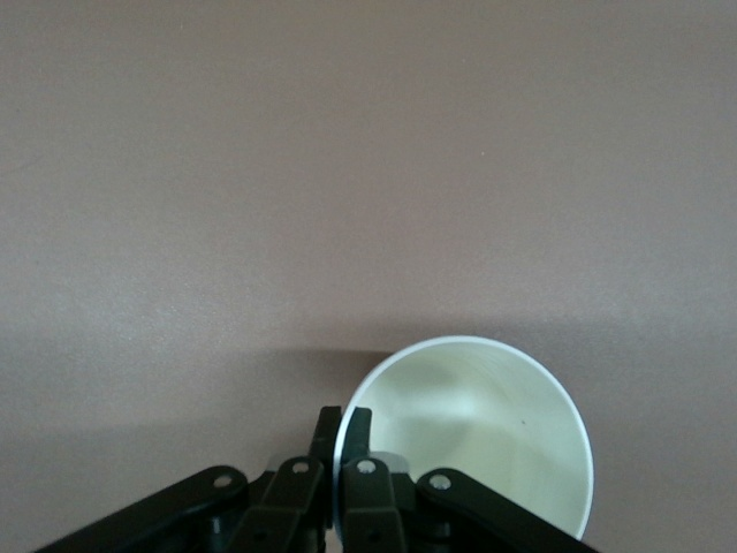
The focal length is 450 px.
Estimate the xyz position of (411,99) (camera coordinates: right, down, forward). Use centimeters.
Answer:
(2.1, -9.5, 23.3)

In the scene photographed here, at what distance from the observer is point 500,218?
0.232 meters

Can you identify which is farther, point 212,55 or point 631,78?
point 631,78

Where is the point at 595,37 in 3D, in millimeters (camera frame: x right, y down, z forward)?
(127, -138, 250)

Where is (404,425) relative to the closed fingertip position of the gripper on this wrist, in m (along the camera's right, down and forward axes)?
(0.025, 0.003, 0.038)

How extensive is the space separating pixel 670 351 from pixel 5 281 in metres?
0.329

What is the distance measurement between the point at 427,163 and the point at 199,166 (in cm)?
11.4

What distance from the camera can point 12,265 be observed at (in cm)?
20.2

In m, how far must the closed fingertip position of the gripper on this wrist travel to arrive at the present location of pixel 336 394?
0.049

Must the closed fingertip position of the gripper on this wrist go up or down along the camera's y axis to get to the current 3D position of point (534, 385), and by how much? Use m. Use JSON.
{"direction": "up", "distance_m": 0.027}

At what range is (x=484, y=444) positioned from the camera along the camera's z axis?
188 millimetres

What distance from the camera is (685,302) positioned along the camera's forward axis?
238 millimetres

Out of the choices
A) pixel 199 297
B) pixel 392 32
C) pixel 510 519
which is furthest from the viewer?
pixel 392 32

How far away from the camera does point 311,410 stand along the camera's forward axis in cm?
21.0

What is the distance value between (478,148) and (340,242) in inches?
3.51

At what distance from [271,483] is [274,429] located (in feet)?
0.316

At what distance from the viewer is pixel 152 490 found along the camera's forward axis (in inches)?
7.82

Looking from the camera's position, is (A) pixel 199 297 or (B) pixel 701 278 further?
(B) pixel 701 278

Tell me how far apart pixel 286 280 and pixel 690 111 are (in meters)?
0.245

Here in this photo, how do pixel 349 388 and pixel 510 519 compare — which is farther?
pixel 349 388

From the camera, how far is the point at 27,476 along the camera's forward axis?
0.635 ft

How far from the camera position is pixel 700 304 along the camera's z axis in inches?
9.42

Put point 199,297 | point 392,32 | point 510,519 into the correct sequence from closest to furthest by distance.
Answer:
point 510,519
point 199,297
point 392,32

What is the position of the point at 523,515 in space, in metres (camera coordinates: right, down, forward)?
(0.034, 0.053, 0.100)

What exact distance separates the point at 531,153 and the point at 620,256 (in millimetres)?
72

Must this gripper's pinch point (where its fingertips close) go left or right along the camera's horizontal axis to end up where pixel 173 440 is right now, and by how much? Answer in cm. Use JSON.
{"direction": "left", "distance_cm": 8.0}

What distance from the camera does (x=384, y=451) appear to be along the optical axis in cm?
20.2
